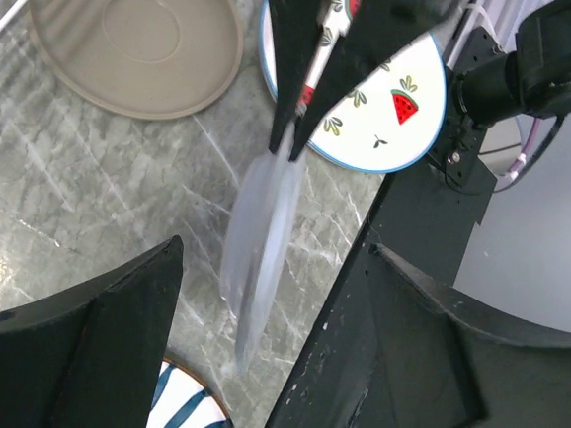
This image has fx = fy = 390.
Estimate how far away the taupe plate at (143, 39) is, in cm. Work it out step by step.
Real span ~ 13.9 cm
Opposite edges: (35, 42), (242, 42)
Apparent span = 242 - 35 = 207 px
Distance from the camera = focal length * real span / apparent span = 390 * 13.9 / 207 = 26.2 cm
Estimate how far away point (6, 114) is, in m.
0.236
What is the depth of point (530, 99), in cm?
34.3
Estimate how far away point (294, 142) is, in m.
0.179
